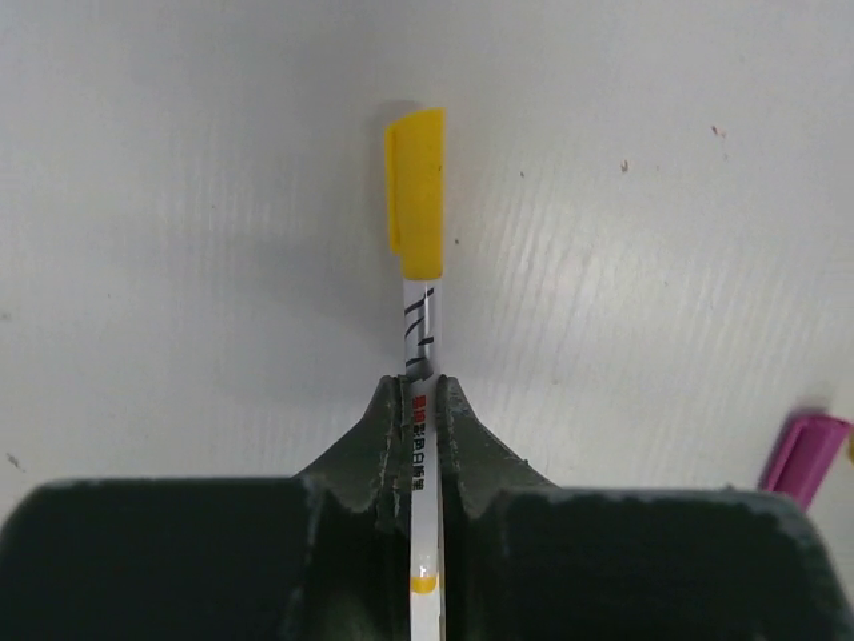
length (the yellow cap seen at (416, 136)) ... 1.6 inches
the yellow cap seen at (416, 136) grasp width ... 0.6 inches
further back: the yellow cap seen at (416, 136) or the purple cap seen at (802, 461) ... the purple cap
